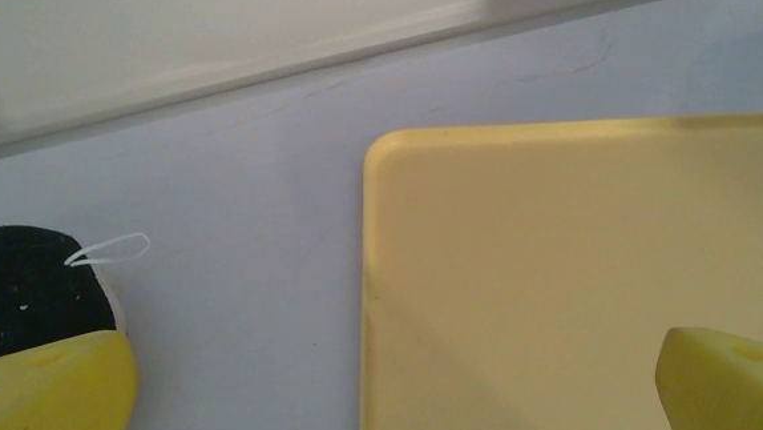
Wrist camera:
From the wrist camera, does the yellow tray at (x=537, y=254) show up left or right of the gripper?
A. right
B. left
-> A
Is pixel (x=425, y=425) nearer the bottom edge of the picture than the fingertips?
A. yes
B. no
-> A
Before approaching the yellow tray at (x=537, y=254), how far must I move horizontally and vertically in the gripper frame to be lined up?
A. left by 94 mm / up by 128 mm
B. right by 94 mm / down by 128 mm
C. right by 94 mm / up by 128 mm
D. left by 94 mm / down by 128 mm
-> B
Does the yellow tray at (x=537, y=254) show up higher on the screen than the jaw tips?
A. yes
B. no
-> A
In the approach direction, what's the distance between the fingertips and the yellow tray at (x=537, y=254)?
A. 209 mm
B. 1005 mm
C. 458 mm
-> A
